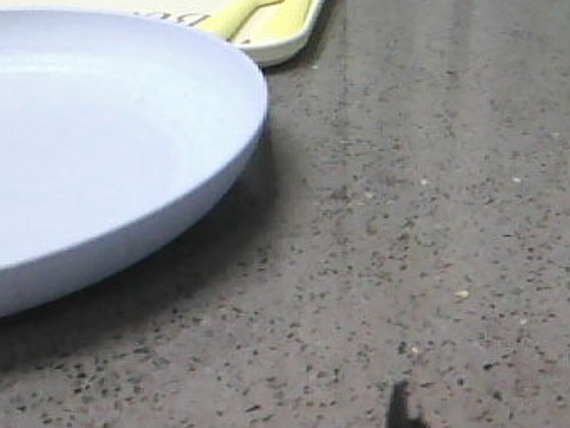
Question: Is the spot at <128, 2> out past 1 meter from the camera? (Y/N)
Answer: N

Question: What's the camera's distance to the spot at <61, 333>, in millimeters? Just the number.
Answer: 236

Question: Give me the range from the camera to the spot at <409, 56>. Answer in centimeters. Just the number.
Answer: 42.0

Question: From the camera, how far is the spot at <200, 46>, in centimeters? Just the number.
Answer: 35.1

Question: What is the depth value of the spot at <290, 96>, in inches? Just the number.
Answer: 14.9

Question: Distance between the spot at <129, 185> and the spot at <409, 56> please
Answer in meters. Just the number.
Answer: 0.182

